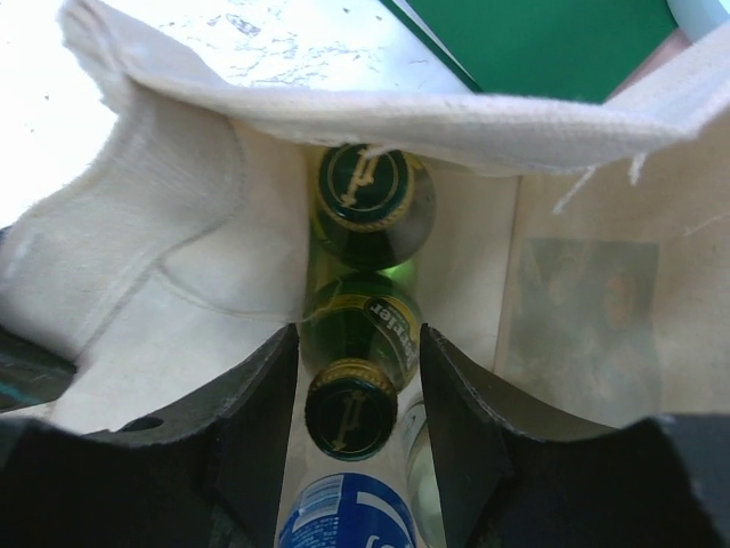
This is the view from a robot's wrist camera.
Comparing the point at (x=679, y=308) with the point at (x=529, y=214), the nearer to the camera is the point at (x=679, y=308).
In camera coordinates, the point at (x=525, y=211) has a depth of 28.3 centimetres.
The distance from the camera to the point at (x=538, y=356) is 25.1 centimetres.
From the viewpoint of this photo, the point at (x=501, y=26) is 26.5 centimetres away.
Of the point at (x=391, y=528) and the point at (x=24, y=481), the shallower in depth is the point at (x=24, y=481).
